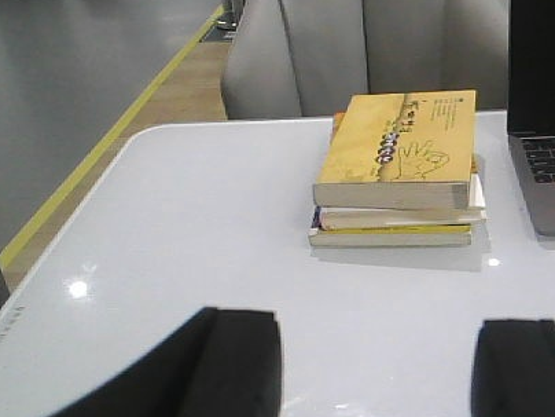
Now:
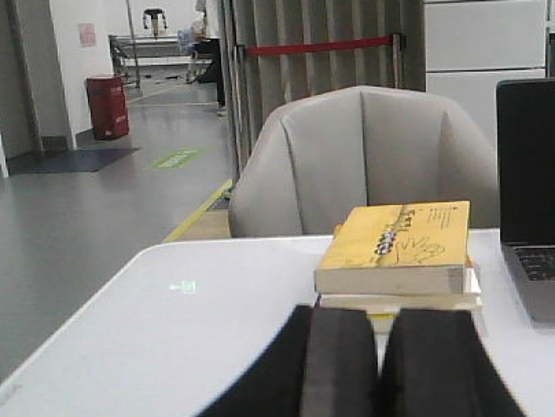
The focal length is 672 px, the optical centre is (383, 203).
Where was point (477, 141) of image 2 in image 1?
[486, 1]
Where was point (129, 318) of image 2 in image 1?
[126, 223]
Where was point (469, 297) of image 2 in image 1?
[472, 211]
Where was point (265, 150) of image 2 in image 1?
[256, 13]
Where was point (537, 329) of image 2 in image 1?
[542, 242]
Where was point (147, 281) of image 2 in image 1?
[141, 176]
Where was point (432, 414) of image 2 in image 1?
on the gripper
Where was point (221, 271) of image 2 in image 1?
[217, 164]
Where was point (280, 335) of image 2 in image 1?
on the gripper
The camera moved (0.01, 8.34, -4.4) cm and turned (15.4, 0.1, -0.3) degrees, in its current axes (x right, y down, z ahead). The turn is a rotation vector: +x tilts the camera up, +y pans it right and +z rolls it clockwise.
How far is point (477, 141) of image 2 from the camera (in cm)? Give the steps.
Match in image 1: (486, 1)
Lens distortion: small
Without the rotation = (486, 1) rotated by (-15.4, -0.1, 0.3) degrees = (481, 188)
Disparity in y = 188 − 141 = 47 px
Pixels from centre = 188 − 203 = -15 px
Depth = (focal length × move down − pixels from centre × move ahead) ÷ disparity = (672 × 8.34 − (-15) × (-4.4)) ÷ 47 = (5604.48 − 66) ÷ 47 = 5538.48 ÷ 47 = 117.8 cm
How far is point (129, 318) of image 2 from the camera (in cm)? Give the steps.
Match in image 1: (126, 223)
Lens distortion: small
Without the rotation = (126, 223) rotated by (-15.4, -0.1, 0.3) degrees = (112, 408)
Disparity in y = 408 − 318 = 90 px
Pixels from centre = 408 − 203 = 205 px
Depth = (focal length × move down − pixels from centre × move ahead) ÷ disparity = (672 × 8.34 − 205 × (-4.4)) ÷ 90 = (5604.48 − (-902)) ÷ 90 = 6506.48 ÷ 90 = 72.3 cm
